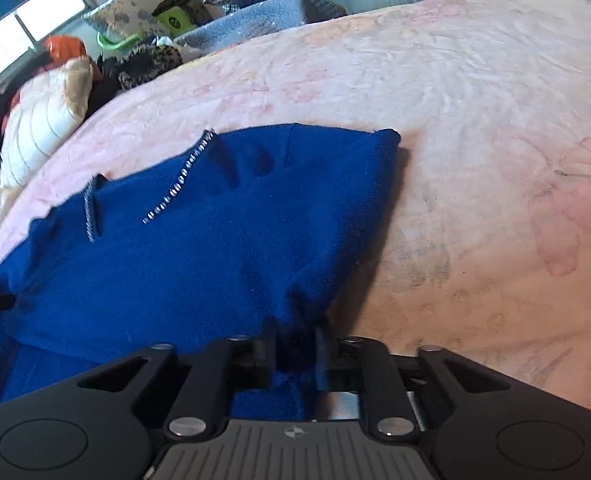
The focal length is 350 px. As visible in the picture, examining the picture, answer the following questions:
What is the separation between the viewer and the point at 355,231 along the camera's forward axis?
0.168m

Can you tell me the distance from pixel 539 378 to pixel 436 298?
0.059 metres

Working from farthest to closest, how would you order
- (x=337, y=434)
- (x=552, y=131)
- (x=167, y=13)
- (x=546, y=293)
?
(x=167, y=13) → (x=552, y=131) → (x=546, y=293) → (x=337, y=434)

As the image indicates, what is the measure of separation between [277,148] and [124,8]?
228.2cm

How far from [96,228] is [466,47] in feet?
1.291

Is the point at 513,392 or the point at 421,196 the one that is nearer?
the point at 513,392

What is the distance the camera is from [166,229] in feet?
0.827

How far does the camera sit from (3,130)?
0.715 meters

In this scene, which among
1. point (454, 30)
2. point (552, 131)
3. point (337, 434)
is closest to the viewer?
point (337, 434)

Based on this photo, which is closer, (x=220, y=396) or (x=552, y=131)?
(x=220, y=396)

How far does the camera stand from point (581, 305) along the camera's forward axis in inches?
4.38

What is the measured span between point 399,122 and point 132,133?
37.5cm

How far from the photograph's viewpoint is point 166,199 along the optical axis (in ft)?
0.923

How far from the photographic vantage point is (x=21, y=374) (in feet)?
0.744

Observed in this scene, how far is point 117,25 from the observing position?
1664mm

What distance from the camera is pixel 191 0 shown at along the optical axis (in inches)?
82.25

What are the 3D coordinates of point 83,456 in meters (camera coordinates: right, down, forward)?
(-0.035, 0.036, 0.042)

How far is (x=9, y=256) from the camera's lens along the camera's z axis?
39.7cm

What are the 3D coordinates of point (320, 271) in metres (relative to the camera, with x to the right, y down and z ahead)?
(0.010, 0.013, 0.150)

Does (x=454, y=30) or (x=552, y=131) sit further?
(x=454, y=30)

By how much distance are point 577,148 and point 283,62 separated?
1.091 ft

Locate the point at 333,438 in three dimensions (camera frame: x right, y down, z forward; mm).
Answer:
(7, 34, 54)

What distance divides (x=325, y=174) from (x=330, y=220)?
0.148ft
